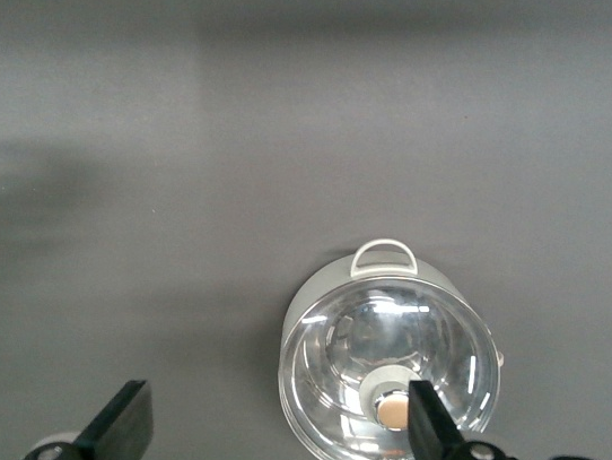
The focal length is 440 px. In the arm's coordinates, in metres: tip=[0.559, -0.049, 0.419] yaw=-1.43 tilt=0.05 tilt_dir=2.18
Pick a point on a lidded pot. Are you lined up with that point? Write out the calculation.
Lidded pot: at (387, 381)
Going straight down, the gripper lands at: (302, 242)
Gap right in the picture ≈ 0.088 m
Gap up in the picture ≈ -0.114 m
Picture right, in the arm's axes = (cos(yaw), sin(yaw)) = (cos(-1.43), sin(-1.43)) = (0.140, -0.990)
Picture up, in the arm's axes = (-sin(yaw), cos(yaw)) = (0.990, 0.140)
Move = gap right * picture right + gap up * picture up = 0.088 * (0.140, -0.990) + (-0.114) * (0.990, 0.140) = (-0.101, -0.103) m
New position = tip + move = (0.559, -0.049) + (-0.101, -0.103) = (0.458, -0.152) m
Length of the move = sqrt((-0.101)^2 + (-0.103)^2) = 0.144 m
Lined up (within 0.02 m)? 0.144 >= 0.02, so no
